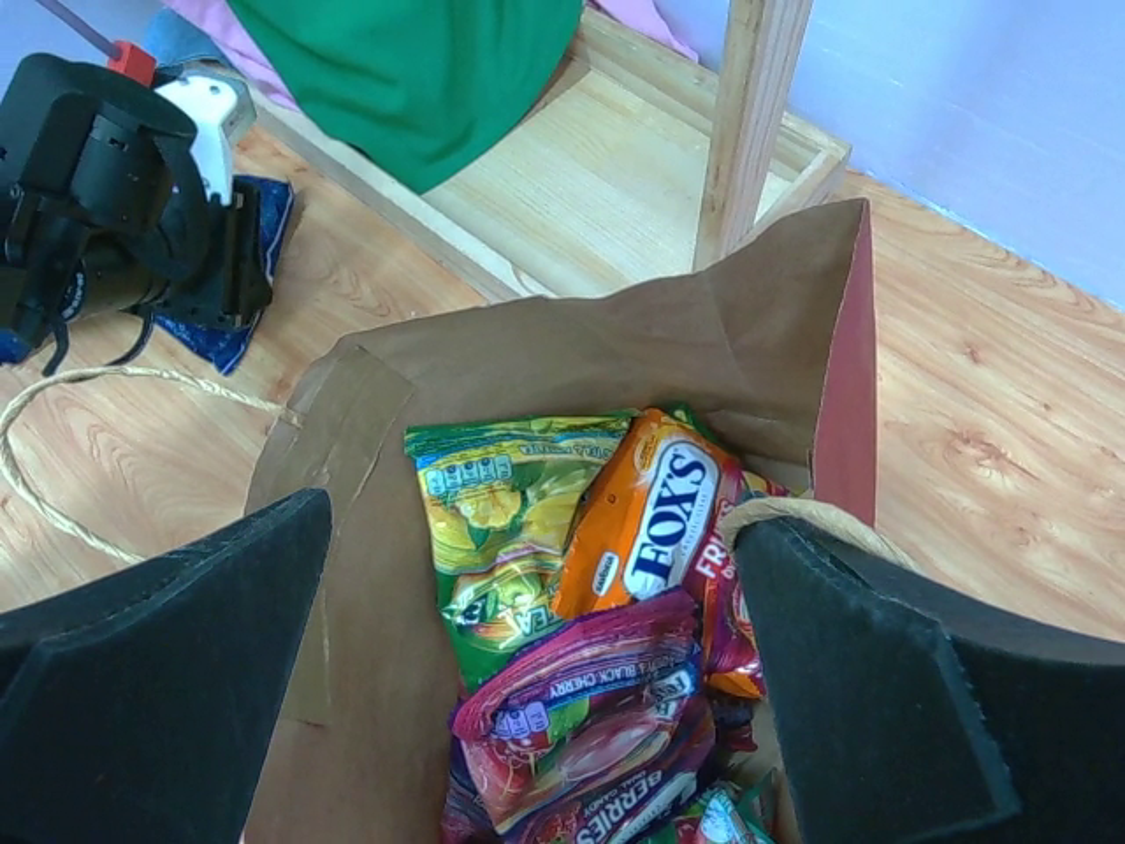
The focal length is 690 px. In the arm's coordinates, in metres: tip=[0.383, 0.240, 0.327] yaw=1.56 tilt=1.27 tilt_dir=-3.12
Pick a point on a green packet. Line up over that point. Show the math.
Green packet: at (501, 484)
Spot straight below the gripper: (578, 612)
Error right in the image ≈ -0.036 m
Error up in the image ≈ 0.059 m
Image right, in the arm's axes = (cos(yaw), sin(yaw)) = (cos(1.56), sin(1.56)) = (0.011, 1.000)
Image up, in the arm's axes = (-sin(yaw), cos(yaw)) = (-1.000, 0.011)
Move = error right · image right + error up · image up = -0.036 · (0.011, 1.000) + 0.059 · (-1.000, 0.011) = (-0.059, -0.035) m
New position = tip + move = (0.383, 0.240) + (-0.059, -0.035) = (0.324, 0.205) m
Distance to move = √((-0.059)² + (-0.035)²) = 0.069 m
Lined up before the move (within 0.02 m)? 0.069 ≥ 0.02, so no
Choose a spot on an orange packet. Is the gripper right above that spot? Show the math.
Orange packet: at (654, 500)
Spot straight below the gripper: (578, 612)
Error right in the image ≈ 0.038 m
Error up in the image ≈ 0.058 m
Image right, in the arm's axes = (cos(yaw), sin(yaw)) = (cos(1.56), sin(1.56)) = (0.011, 1.000)
Image up, in the arm's axes = (-sin(yaw), cos(yaw)) = (-1.000, 0.011)
Move = error right · image right + error up · image up = 0.038 · (0.011, 1.000) + 0.058 · (-1.000, 0.011) = (-0.058, 0.039) m
New position = tip + move = (0.383, 0.240) + (-0.058, 0.039) = (0.325, 0.279) m
Distance to move = √((-0.058)² + 0.039²) = 0.070 m
Lined up (within 0.02 m)? 0.070 ≥ 0.02, so no
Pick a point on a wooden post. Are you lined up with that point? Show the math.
Wooden post: at (763, 27)
Spot straight below the gripper: (578, 612)
Error right in the image ≈ 0.087 m
Error up in the image ≈ 0.223 m
Image right, in the arm's axes = (cos(yaw), sin(yaw)) = (cos(1.56), sin(1.56)) = (0.011, 1.000)
Image up, in the arm's axes = (-sin(yaw), cos(yaw)) = (-1.000, 0.011)
Move = error right · image right + error up · image up = 0.087 · (0.011, 1.000) + 0.223 · (-1.000, 0.011) = (-0.222, 0.089) m
New position = tip + move = (0.383, 0.240) + (-0.222, 0.089) = (0.161, 0.329) m
Distance to move = √((-0.222)² + 0.089²) = 0.239 m
Lined up (within 0.02 m)? 0.239 ≥ 0.02, so no
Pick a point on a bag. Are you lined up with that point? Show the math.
Bag: at (584, 352)
Spot straight below the gripper: (578, 612)
Error right in the image ≈ 0.006 m
Error up in the image ≈ 0.110 m
Image right, in the arm's axes = (cos(yaw), sin(yaw)) = (cos(1.56), sin(1.56)) = (0.011, 1.000)
Image up, in the arm's axes = (-sin(yaw), cos(yaw)) = (-1.000, 0.011)
Move = error right · image right + error up · image up = 0.006 · (0.011, 1.000) + 0.110 · (-1.000, 0.011) = (-0.110, 0.007) m
New position = tip + move = (0.383, 0.240) + (-0.110, 0.007) = (0.273, 0.247) m
Distance to move = √((-0.110)² + 0.007²) = 0.110 m
Lined up (within 0.02 m)? 0.110 ≥ 0.02, so no
